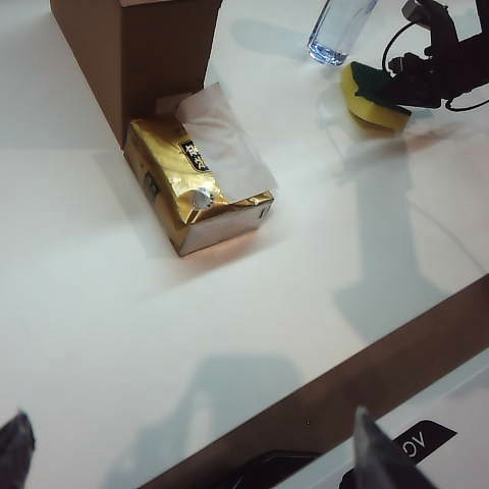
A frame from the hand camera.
Operator: For alignment with the brown cardboard box at <141, 50>, would you move the gripper left or right?
Robot: Left.
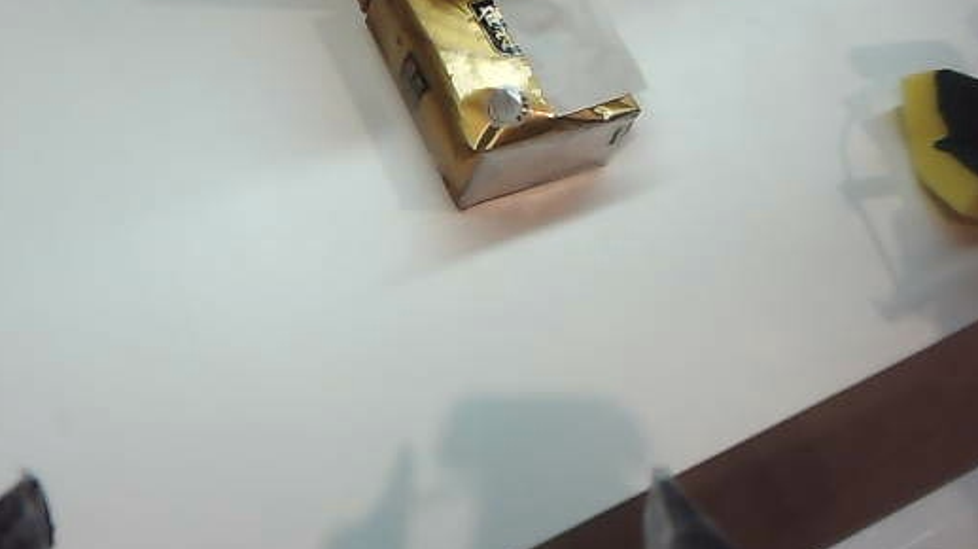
Operator: For alignment with the tissue pack at <498, 141>, would you move the gripper left or right?
Robot: Right.
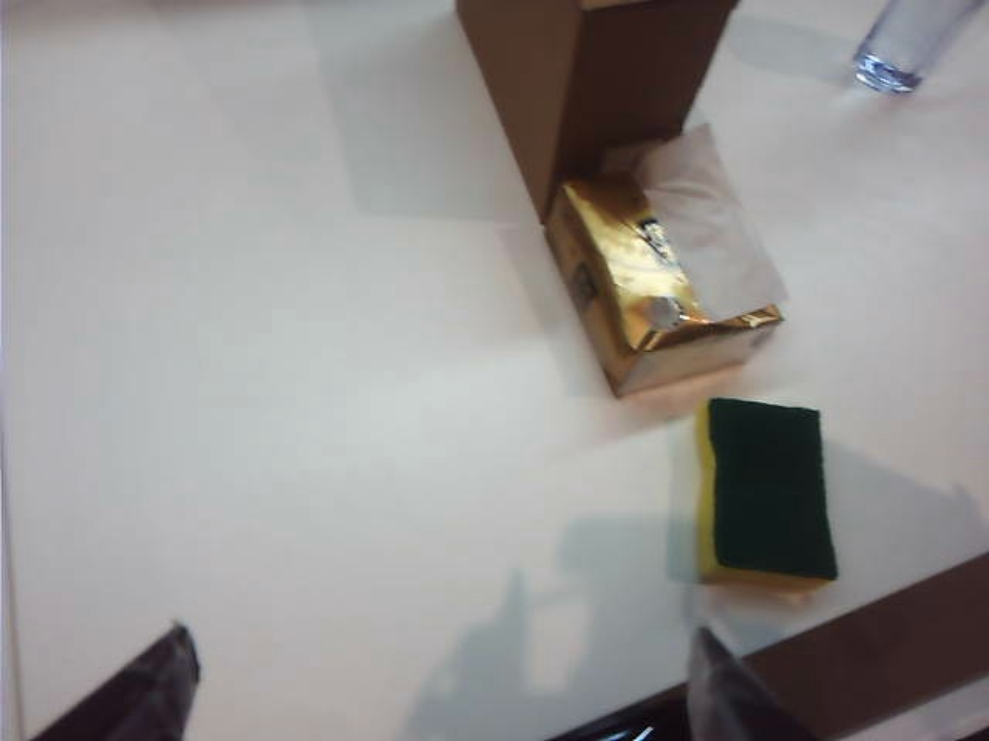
Operator: For alignment with the gold tissue pack, would you move the gripper left or right?
Robot: Right.
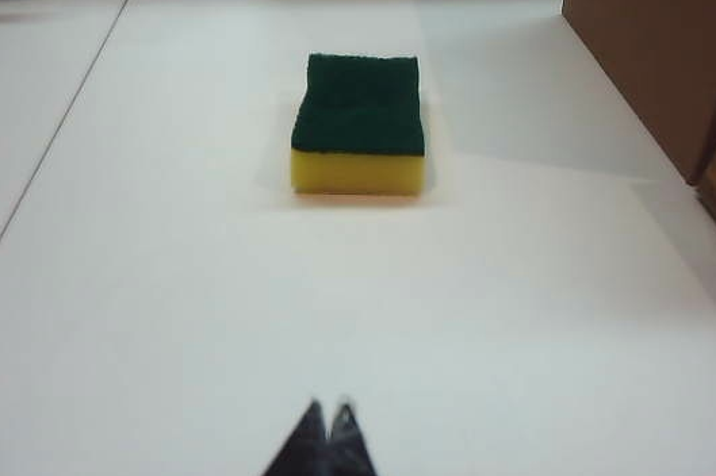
Operator: For alignment with the yellow block, would you move the gripper left or right?
Robot: Left.
